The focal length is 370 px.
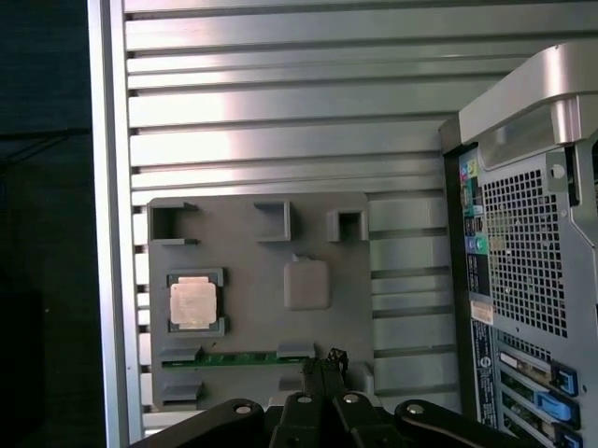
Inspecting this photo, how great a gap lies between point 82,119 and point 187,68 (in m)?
1.040

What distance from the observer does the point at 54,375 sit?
117.6cm

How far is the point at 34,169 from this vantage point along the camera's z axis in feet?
3.944

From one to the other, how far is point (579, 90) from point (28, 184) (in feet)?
4.727

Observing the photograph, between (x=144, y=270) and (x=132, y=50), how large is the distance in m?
0.225

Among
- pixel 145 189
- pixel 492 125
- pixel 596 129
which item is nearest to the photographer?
pixel 596 129

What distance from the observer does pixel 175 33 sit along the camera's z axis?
376mm

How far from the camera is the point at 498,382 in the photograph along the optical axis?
35.1cm

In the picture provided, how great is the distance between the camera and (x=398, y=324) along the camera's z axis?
37.4 centimetres

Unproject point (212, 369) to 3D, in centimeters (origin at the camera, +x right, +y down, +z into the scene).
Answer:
(-8.4, 13.8, 36.3)

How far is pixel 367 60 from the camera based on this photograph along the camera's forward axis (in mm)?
379

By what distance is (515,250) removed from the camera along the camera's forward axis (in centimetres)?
28.0

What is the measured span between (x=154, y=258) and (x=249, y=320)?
4.44 inches

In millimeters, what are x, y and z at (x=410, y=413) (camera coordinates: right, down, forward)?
(32, 52, 103)

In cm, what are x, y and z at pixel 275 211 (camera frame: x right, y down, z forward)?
(-2.2, -1.7, 36.7)

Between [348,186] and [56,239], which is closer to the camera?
[348,186]

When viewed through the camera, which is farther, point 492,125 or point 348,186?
point 348,186

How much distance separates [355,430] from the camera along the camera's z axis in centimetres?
9.2

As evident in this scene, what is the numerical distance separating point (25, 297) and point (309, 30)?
3.980 feet

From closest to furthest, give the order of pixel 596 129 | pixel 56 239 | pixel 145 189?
pixel 596 129 < pixel 145 189 < pixel 56 239

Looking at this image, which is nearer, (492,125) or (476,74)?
(492,125)

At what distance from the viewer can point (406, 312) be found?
0.375 meters

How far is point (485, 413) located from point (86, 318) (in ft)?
3.939
